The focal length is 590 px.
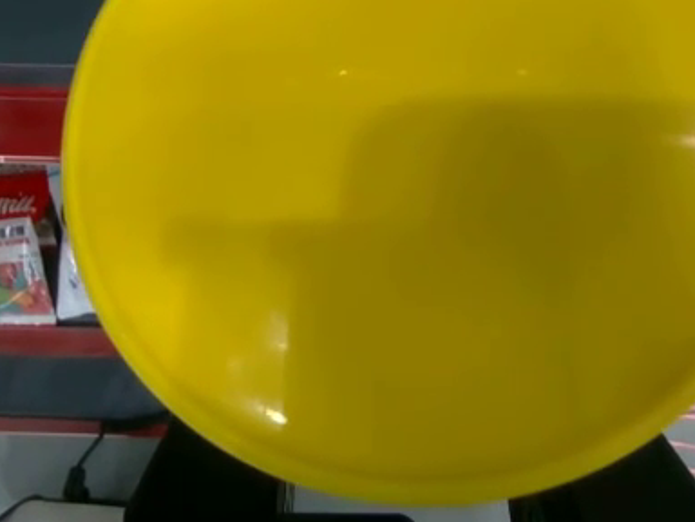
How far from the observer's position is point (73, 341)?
0.69 metres

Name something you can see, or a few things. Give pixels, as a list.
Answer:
- yellow lid (424, 202)

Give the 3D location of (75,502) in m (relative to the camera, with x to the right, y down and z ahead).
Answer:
(-0.405, 0.360, 0.884)

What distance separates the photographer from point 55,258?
2.183 ft

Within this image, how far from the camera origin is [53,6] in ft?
0.94

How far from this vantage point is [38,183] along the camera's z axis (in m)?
0.67

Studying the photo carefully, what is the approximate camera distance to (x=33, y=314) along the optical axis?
66.2cm

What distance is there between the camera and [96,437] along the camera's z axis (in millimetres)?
1077

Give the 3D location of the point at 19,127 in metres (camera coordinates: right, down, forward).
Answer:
(-0.154, -0.063, 0.278)

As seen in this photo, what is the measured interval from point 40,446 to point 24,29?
1.00 m

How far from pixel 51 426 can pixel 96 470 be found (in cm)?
11.2

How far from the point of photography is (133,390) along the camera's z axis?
105.2 cm

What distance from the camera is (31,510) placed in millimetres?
870
